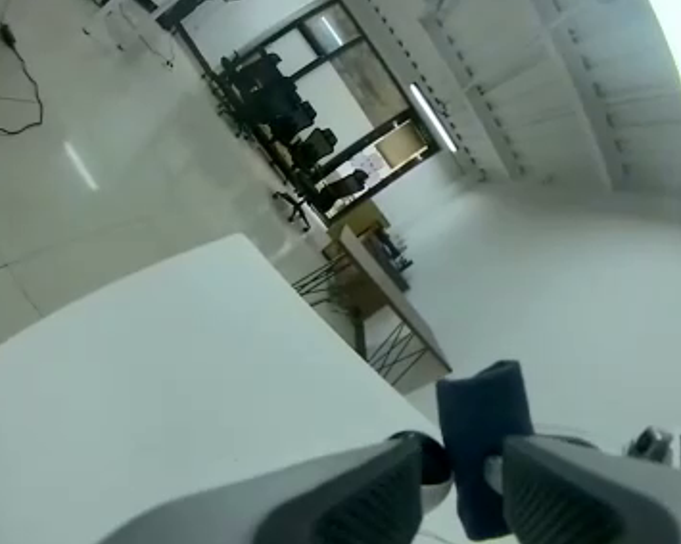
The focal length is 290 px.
Which object lies further away from the lens, point (453, 397) or point (225, 133)? Tell me briefly. Point (225, 133).
Which object lies further away from the lens, point (657, 301) or point (472, 269)? Tell me briefly. Point (472, 269).
Which object lies further away from the lens, point (459, 299) or point (378, 288)? Tell me briefly. Point (459, 299).
In this picture, how far from the camera is point (632, 495), in cm? Tell me briefly. 4 cm, roughly.
